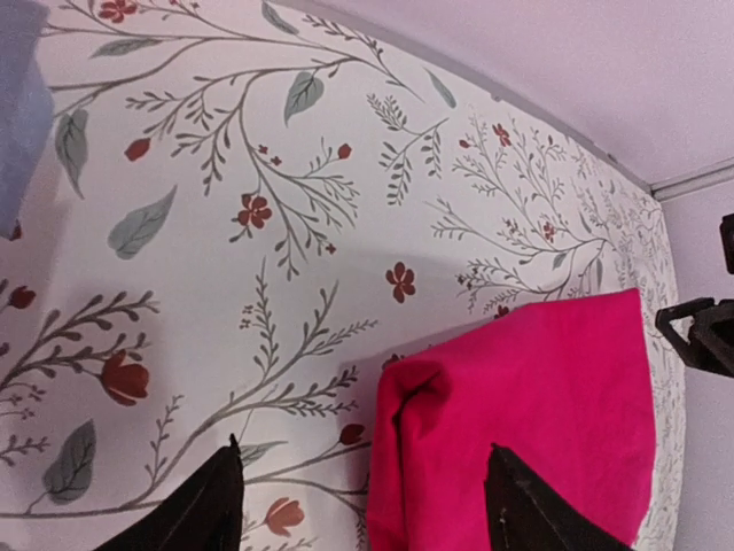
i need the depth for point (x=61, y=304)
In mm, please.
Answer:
Approximately 96 mm.
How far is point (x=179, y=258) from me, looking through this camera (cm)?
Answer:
Approximately 12.1 cm.
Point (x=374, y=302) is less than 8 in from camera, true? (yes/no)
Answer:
Yes.
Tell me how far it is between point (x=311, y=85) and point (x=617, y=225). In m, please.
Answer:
Approximately 0.349 m.
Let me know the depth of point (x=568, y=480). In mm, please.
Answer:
Approximately 183 mm.
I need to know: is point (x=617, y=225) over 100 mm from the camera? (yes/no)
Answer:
Yes.
